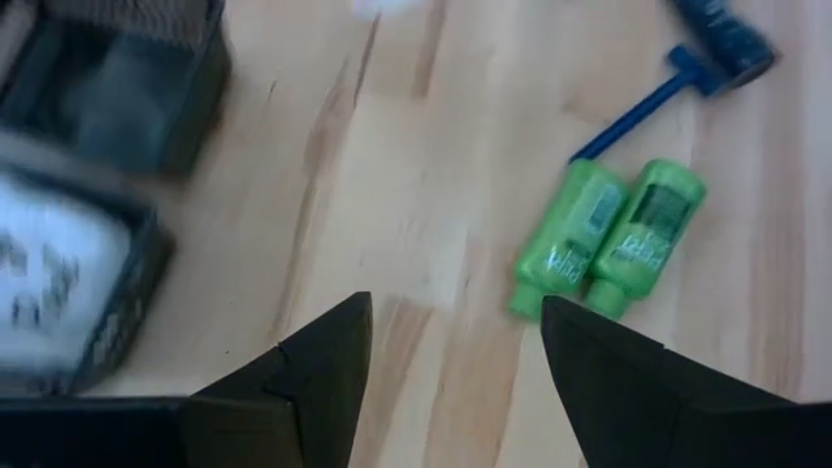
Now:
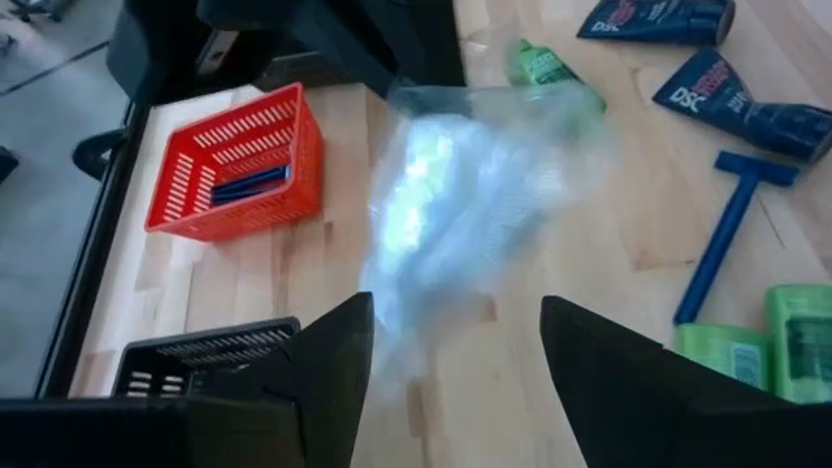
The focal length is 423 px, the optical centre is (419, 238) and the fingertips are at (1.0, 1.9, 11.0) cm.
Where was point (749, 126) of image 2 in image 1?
[710, 31]
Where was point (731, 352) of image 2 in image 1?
[602, 188]
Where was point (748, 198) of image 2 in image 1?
[673, 91]
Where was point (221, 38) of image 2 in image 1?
out of view
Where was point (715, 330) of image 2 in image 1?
[598, 171]
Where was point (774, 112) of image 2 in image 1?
[733, 27]
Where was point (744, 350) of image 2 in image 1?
[612, 191]
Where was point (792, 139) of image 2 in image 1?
[734, 55]
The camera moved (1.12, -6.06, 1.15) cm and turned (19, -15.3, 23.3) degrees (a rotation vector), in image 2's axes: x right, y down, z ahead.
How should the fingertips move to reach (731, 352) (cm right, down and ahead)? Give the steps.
In image 1: (602, 188)
Lens distortion: small
Without the rotation = (602, 188) rotated by (-19, 15.3, -23.3) degrees = (738, 225)
Parallax in y = 225 - 352 = -127 px
Pixels from centre = 225 - 238 = -13 px
Depth = (focal length × move down - pixels from centre × move ahead) / parallax = (423 × (-6.06) - (-13) × 1.15) / (-127) = (-2563.38 - (-14.95)) / (-127) = -2548.43 / (-127) = 20.1 cm
Right of the camera ≈ 15.0 cm
Down from the camera ≈ 5.5 cm
From the fingertips = (right, down, depth) - fingertips = (15.0, 5.5, 20.1) - (1.0, 1.9, 11.0) = (14.0, 3.6, 9.1) cm
Between the fingers? no
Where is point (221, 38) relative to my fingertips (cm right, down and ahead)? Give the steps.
In image 1: out of view, so can't triangulate
Depth ≈ 16.2 cm
Right of the camera ≈ -7.7 cm
Down from the camera ≈ -7.8 cm
From the fingertips = (right, down, depth) - fingertips = (-7.7, -7.8, 16.2) - (1.0, 1.9, 11.0) = (-8.7, -9.7, 5.2) cm
Between the fingers? no
